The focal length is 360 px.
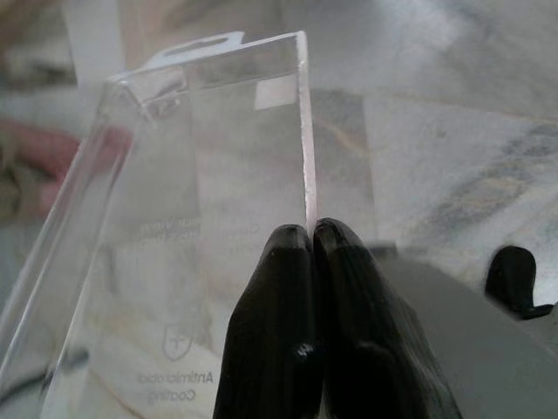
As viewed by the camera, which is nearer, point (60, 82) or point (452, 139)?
point (452, 139)

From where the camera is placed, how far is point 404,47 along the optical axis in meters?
0.64

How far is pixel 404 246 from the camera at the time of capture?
0.63 meters

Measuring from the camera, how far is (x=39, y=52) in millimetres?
845

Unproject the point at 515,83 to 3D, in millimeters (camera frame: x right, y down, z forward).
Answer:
(403, -215, 614)

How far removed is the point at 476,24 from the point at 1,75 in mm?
1050

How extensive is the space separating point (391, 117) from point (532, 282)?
339 mm

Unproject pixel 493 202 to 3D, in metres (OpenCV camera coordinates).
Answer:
(0.365, -0.008, 0.614)

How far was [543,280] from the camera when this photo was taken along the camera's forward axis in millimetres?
602

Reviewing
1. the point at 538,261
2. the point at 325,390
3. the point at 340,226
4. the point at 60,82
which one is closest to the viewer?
the point at 325,390

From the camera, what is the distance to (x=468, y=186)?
61.9 centimetres

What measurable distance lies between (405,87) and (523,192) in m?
0.27

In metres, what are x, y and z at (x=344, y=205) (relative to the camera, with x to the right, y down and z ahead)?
(0.112, -0.003, 0.646)

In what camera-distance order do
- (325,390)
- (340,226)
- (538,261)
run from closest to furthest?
(325,390) → (340,226) → (538,261)

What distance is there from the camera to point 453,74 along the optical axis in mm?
627

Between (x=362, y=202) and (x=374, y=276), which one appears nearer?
(x=374, y=276)

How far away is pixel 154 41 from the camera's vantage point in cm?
74.6

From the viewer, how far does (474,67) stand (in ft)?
2.05

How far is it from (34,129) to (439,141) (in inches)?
32.18

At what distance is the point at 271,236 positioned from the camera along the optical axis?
86 millimetres

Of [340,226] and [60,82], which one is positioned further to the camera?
[60,82]

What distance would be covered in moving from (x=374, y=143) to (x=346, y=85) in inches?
4.70

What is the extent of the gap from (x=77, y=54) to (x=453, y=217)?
2.907ft
